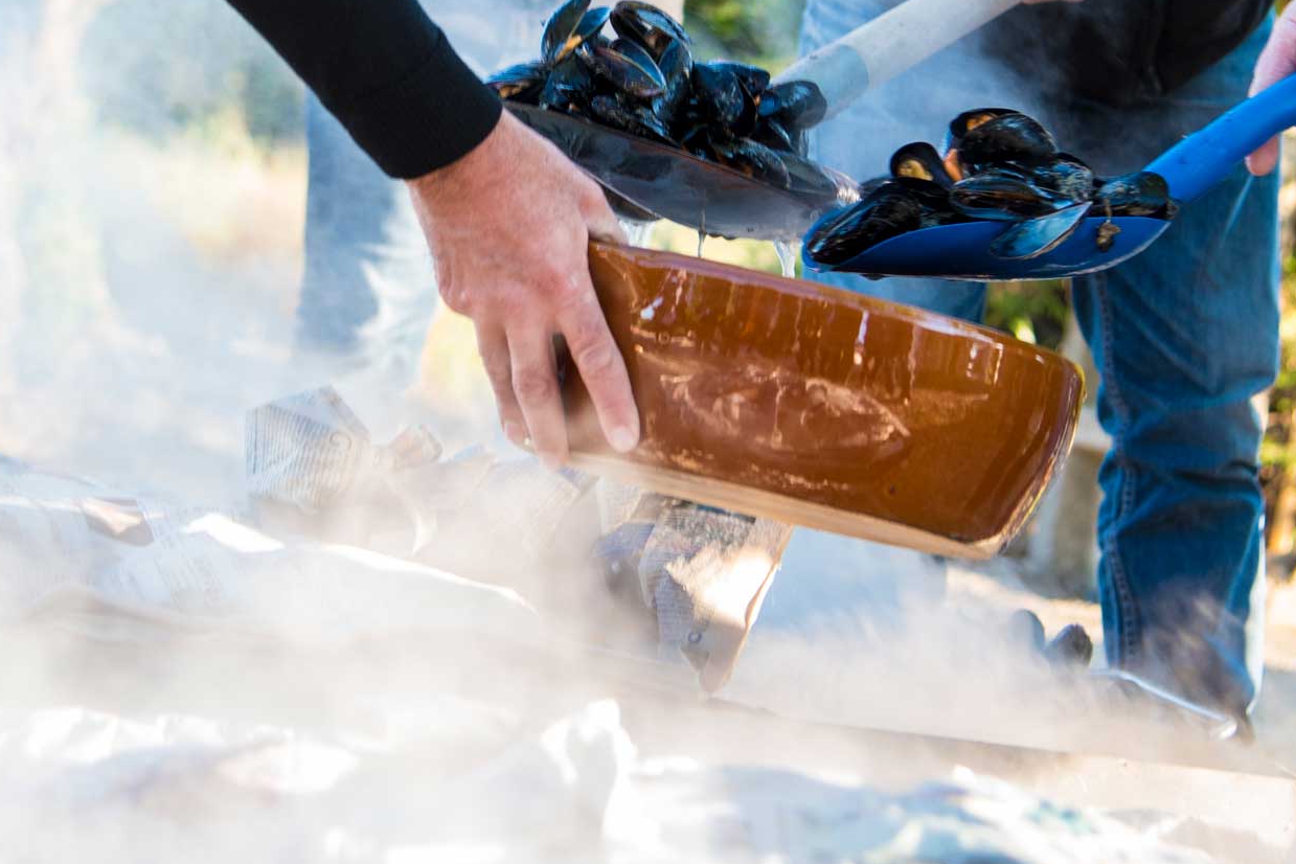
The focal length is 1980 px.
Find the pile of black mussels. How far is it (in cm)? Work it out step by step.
Pixel: (987, 190)
Endpoints: (803, 239), (1159, 179)
Span in the image = √((1159 − 803)² + (239 − 179)²) = 361 px
Real span ≈ 18.9 cm
Distance from the camera = focal length × real span ÷ span in the image = 1980 × 18.9 ÷ 361 = 103.7 cm
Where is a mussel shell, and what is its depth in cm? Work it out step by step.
Pixel: (862, 228)
Endpoints: (805, 254), (918, 204)
Span in the image = √((918 − 805)² + (254 − 204)²) = 124 px
Real span ≈ 6.3 cm
Distance from the camera = focal length × real span ÷ span in the image = 1980 × 6.3 ÷ 124 = 100.6 cm
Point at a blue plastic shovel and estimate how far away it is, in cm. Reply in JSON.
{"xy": [1126, 231], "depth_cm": 107.6}
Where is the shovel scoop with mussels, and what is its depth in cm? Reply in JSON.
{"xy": [1050, 188], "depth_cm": 104.0}
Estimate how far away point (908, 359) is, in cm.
90.5
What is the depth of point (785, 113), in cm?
107.3
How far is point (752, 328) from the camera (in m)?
0.899
